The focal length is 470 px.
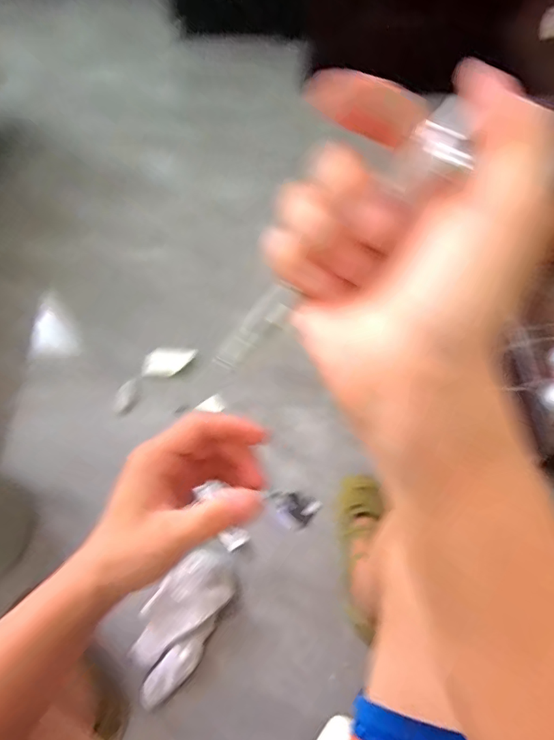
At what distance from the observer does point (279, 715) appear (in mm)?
681

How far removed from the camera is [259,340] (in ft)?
0.67

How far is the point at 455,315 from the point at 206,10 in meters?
1.73

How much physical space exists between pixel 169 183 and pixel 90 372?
679mm

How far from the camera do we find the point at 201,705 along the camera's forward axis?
2.247 ft

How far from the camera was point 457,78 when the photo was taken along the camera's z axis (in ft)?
0.51

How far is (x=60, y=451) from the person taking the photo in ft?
4.05

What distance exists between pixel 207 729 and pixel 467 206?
78.6cm

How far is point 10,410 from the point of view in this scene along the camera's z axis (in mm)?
1204

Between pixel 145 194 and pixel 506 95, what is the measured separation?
1530 mm

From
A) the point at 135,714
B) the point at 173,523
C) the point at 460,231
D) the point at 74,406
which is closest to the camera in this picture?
the point at 460,231

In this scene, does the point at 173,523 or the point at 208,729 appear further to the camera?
the point at 208,729

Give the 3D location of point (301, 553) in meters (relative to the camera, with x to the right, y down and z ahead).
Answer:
(0.040, 0.299, 0.768)

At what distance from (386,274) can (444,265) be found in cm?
2.0

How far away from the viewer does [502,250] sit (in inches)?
5.70

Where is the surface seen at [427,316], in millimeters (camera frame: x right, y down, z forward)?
(49, -17, 153)

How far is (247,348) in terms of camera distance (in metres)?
0.20

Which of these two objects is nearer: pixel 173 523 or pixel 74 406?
pixel 173 523

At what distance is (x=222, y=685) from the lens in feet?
2.29

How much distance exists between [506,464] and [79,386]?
126.7 cm

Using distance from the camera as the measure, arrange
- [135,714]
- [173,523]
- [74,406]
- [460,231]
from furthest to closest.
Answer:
1. [74,406]
2. [135,714]
3. [173,523]
4. [460,231]

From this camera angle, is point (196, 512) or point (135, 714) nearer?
point (196, 512)

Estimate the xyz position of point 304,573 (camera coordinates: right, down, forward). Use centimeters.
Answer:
(4.5, 32.9, 76.0)
